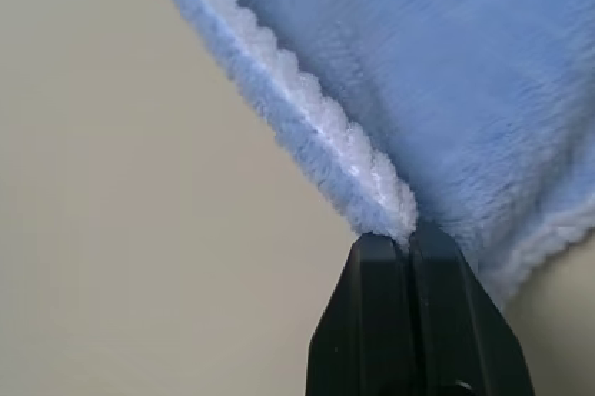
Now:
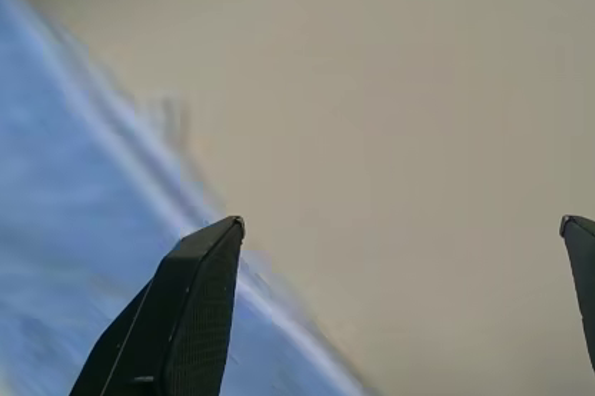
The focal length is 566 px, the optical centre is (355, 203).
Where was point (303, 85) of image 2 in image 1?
out of view
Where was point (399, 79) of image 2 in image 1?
out of view
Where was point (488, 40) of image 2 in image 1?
out of view
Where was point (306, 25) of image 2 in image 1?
out of view
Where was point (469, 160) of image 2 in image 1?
out of view
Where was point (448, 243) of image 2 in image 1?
out of view
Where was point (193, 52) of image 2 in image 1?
out of view
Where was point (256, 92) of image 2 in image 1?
out of view
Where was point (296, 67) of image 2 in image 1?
out of view
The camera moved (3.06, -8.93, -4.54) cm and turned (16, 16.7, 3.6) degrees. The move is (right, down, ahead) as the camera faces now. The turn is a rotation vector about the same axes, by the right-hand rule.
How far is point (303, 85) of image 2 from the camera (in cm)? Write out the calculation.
In image 1: out of view, so can't triangulate
Depth by eye ≈ 29.9 cm
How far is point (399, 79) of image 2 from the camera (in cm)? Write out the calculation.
In image 1: out of view, so can't triangulate
Depth by eye ≈ 30.4 cm
